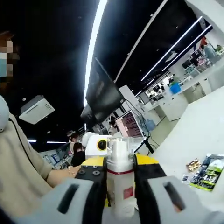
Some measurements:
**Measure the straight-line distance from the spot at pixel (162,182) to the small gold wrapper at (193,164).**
40.4 cm.

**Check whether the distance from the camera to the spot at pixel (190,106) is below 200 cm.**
Yep.

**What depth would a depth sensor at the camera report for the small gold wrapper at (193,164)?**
26.1 cm.

